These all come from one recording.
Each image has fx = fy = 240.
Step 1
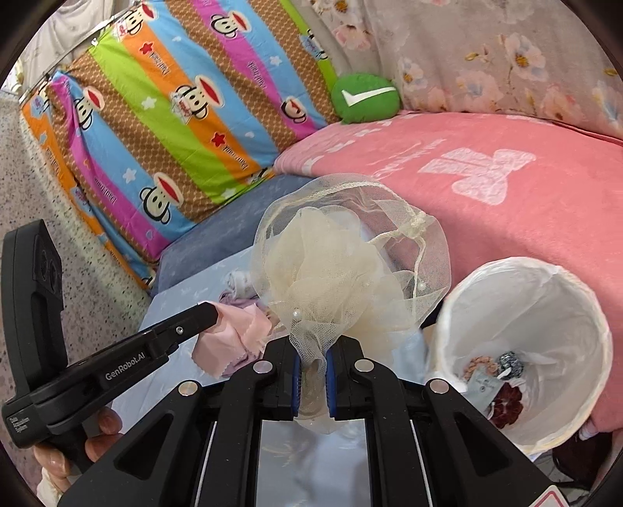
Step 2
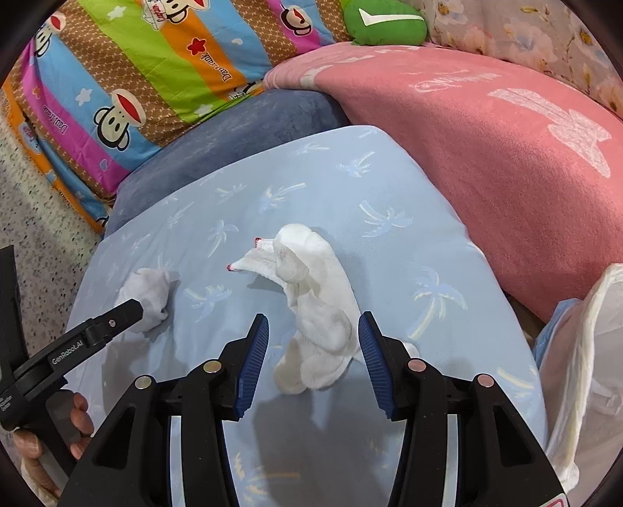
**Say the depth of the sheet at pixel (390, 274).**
roughly 16.5 cm

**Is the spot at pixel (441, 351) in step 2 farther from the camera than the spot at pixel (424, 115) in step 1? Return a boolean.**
false

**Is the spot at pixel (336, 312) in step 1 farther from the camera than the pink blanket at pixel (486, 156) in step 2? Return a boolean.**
false

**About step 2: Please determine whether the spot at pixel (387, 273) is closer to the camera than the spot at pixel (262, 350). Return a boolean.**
false

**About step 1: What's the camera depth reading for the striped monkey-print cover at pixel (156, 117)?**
roughly 68.9 cm

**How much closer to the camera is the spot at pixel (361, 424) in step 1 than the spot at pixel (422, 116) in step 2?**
8.0 cm

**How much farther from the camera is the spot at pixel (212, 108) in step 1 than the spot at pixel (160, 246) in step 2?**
52.2 cm

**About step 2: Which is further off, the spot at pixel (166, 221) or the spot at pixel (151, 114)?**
the spot at pixel (151, 114)

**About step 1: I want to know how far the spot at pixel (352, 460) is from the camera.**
roughly 17.8 cm

